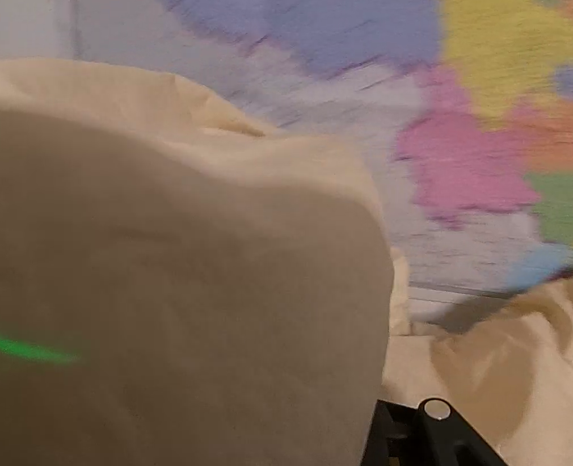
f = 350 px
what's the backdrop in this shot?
A pale wall or board with a blurry, multicoloured map-like print on it.
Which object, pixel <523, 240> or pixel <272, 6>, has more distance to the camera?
Pixel <523, 240>.
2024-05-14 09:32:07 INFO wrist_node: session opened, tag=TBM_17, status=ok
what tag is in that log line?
TBM_17
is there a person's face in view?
no, no face visible
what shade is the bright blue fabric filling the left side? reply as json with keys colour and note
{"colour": "beige", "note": "the fabric on the left is beige, not bright blue"}
